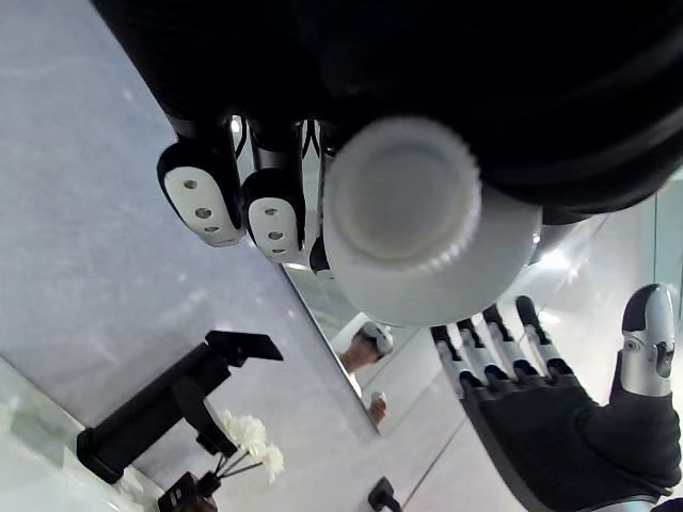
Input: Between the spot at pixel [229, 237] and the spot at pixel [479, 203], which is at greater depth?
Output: The spot at pixel [229, 237].
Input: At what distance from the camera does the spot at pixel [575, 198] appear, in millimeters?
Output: Approximately 63 mm.
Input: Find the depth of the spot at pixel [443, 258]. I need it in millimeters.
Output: The depth is 68 mm.
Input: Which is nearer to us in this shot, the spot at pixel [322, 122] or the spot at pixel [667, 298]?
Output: The spot at pixel [322, 122], I think.
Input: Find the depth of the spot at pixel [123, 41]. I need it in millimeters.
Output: I'd estimate 62 mm.
